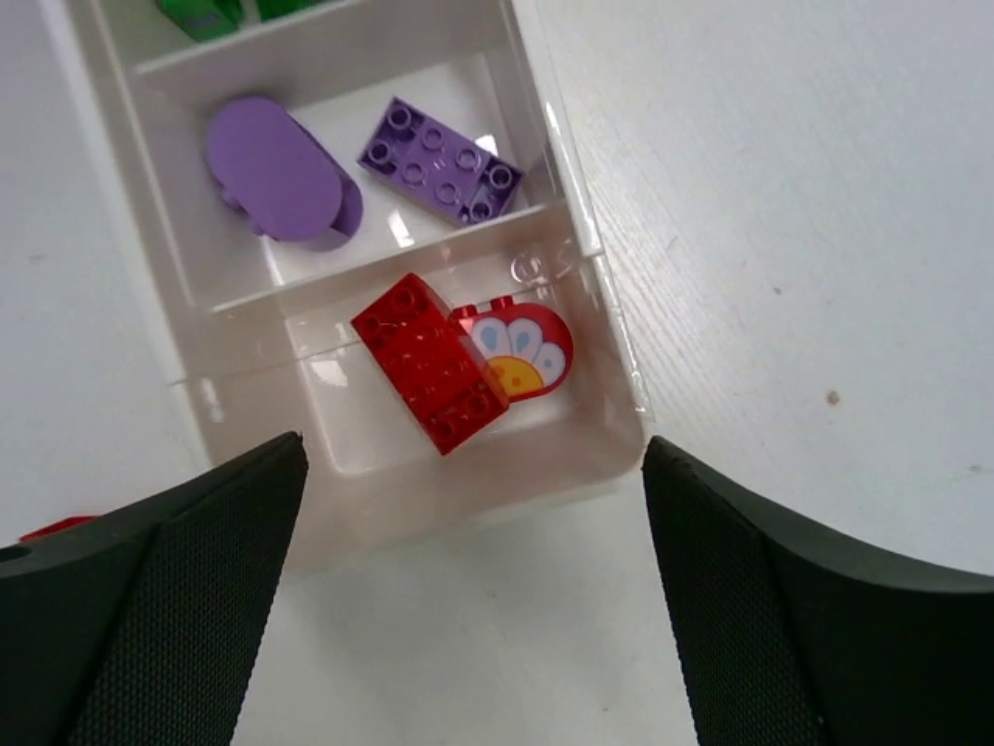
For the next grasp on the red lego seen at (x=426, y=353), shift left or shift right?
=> Should be left.
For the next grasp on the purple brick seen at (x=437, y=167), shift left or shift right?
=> Should be left.
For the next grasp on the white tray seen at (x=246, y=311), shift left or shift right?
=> Should be left.
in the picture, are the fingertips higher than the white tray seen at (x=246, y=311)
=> No.
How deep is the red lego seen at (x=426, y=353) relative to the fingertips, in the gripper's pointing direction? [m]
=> That'd be 0.071 meters.
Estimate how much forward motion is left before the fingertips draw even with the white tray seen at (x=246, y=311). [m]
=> About 0.086 meters along the axis.
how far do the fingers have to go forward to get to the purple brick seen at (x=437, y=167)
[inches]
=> The purple brick seen at (x=437, y=167): 5.7 inches.
